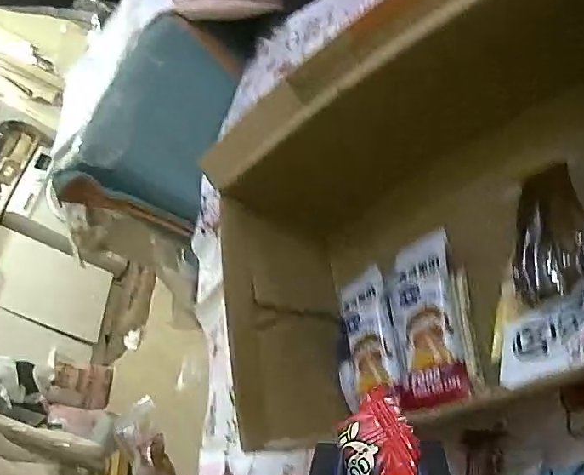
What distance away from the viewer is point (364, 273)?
384 mm

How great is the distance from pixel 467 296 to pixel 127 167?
51.2cm

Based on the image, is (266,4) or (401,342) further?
(266,4)

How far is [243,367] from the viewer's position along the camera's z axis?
315 mm

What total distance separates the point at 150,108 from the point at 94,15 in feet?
2.068

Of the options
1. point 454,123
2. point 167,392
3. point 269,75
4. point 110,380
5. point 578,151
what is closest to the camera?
point 578,151

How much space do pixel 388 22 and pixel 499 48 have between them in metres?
0.187

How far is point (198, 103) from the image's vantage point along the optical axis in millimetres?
865

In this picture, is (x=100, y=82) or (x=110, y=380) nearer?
(x=100, y=82)

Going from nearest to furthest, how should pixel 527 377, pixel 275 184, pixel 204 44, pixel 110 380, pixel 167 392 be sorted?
pixel 527 377, pixel 275 184, pixel 204 44, pixel 167 392, pixel 110 380

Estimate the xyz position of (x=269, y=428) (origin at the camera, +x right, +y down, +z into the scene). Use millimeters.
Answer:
(-16, 115, 305)

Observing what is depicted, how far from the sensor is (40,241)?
8.809 ft

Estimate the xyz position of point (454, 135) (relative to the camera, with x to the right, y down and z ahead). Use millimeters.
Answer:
(105, -70, 332)

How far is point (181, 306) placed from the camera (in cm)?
95.7

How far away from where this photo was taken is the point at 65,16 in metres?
1.309

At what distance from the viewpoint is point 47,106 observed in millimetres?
2944

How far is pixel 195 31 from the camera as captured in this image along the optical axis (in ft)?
3.143

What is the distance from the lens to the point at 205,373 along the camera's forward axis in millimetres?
1577

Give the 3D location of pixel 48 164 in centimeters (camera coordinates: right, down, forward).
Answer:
(-143.3, -46.6, 282.7)

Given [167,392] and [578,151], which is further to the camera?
[167,392]

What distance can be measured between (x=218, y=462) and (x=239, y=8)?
833 millimetres

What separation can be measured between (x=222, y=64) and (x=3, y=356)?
2.003m

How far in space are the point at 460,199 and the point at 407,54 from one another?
0.363 feet
